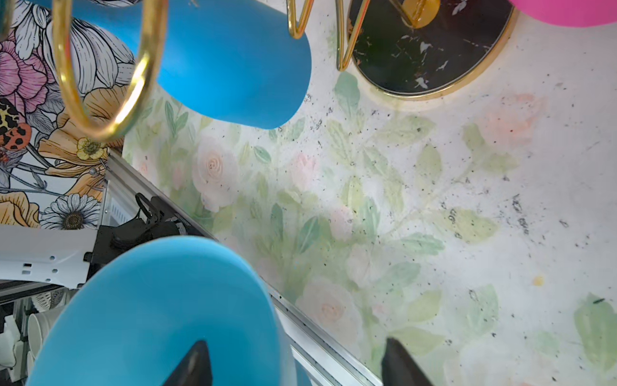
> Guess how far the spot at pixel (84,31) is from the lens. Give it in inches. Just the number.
22.8
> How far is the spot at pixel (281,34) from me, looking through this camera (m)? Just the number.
0.199
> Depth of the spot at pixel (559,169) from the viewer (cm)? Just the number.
26.6
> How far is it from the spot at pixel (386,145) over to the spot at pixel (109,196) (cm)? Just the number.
65.5
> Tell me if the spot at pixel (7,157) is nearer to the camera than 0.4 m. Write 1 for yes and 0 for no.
0
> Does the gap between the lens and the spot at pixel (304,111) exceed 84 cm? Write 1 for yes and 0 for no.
0
